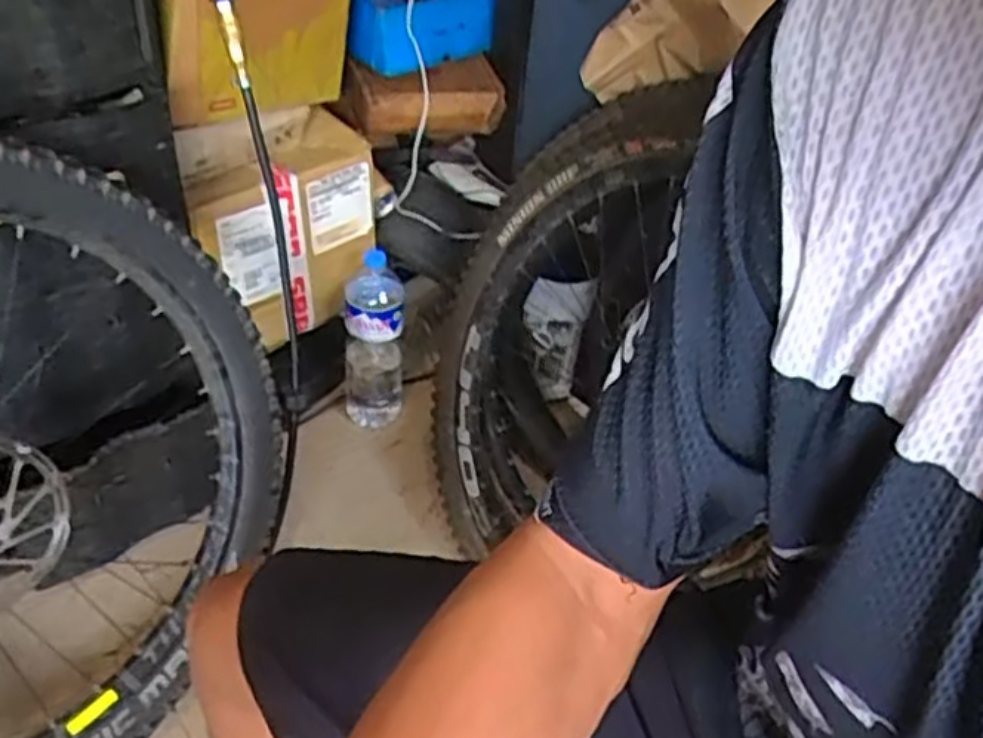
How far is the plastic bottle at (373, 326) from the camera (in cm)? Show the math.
Opposite edges: (373, 246), (373, 427)
Physical size ≈ 28.3 cm
Size in pixels = 427 − 246 = 181 px
Focal length ≈ 890 px
Depth = focal length × physical size / size in pixels = 890 × 28.3 / 181 = 139.2 cm
